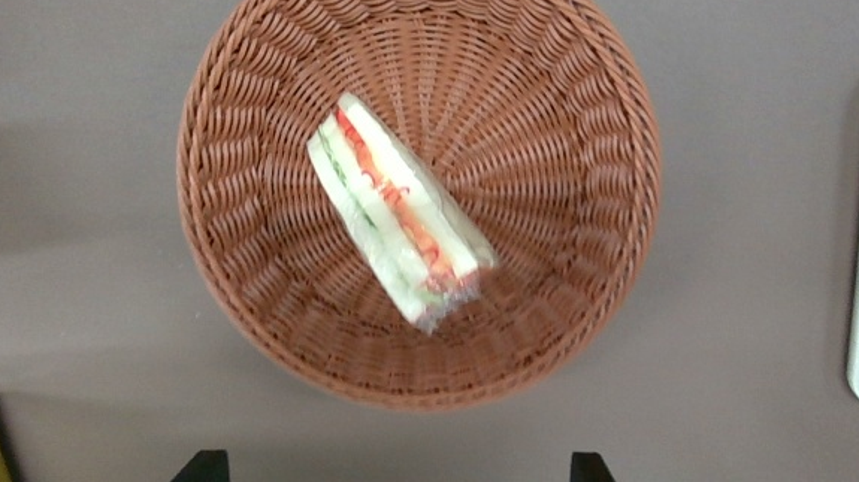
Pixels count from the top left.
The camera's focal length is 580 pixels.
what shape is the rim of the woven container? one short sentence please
the rim is round, like a circle.
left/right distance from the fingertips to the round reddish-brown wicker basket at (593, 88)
right 4.0 inches
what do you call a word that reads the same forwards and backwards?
a palindrome
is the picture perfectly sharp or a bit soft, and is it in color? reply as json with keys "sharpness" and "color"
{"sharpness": "a bit soft", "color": true}
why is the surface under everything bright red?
it's not red, it's grey
